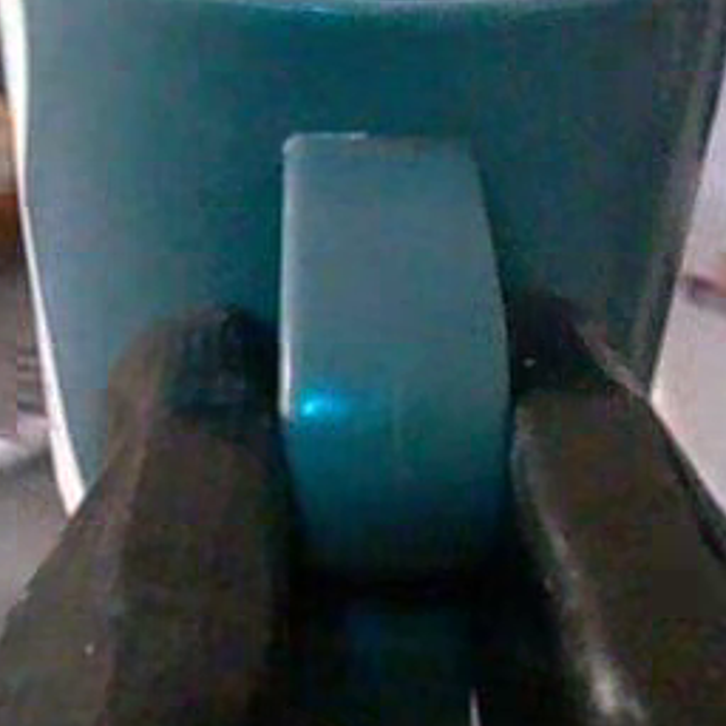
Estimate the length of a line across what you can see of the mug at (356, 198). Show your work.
Physical size: about 7.0 cm
Edges: (18, 157), (682, 239)
Apparent size = sqrt((682 - 18)^2 + (239 - 157)^2) = 669 px
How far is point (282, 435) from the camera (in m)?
0.07
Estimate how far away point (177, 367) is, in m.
0.08
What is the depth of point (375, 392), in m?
0.07
